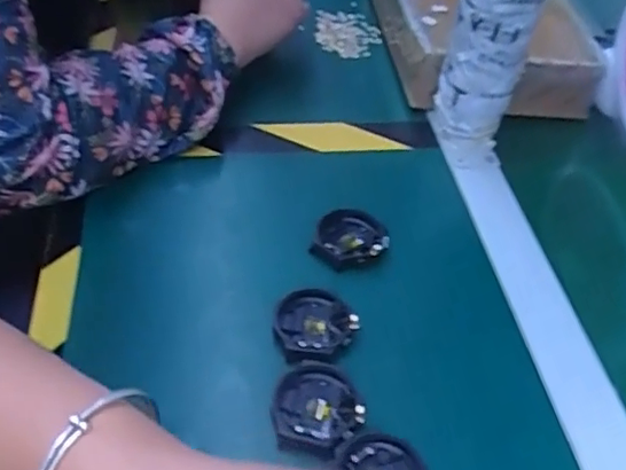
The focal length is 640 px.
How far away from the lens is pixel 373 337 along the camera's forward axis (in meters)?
0.403

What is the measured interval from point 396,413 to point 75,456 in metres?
0.223

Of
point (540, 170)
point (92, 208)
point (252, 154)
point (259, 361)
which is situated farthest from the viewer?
point (540, 170)

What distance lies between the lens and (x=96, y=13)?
0.689m

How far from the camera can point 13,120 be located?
1.310 feet

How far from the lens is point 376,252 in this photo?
436 mm

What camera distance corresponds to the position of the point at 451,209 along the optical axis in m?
0.528

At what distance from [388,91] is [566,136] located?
184mm

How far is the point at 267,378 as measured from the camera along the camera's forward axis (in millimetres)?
374

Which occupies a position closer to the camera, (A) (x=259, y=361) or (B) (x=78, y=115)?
(A) (x=259, y=361)

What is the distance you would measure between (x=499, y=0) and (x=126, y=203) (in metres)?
0.299

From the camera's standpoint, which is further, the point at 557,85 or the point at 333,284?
the point at 557,85

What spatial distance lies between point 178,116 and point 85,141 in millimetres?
89

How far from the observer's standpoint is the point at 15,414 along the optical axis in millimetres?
240

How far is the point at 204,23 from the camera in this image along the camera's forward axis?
1.691ft

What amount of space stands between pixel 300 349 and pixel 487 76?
25.3cm

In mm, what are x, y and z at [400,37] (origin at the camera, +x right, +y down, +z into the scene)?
(92, -206, 666)

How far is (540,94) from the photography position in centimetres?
57.1

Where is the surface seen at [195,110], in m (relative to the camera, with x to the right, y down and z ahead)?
(-0.091, -0.096, 0.505)

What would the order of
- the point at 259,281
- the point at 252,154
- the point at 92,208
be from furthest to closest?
the point at 252,154 > the point at 92,208 > the point at 259,281

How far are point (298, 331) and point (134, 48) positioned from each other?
25.1 centimetres

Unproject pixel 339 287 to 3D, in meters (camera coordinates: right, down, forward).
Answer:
(0.018, 0.034, 0.421)

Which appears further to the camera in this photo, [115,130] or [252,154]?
[252,154]
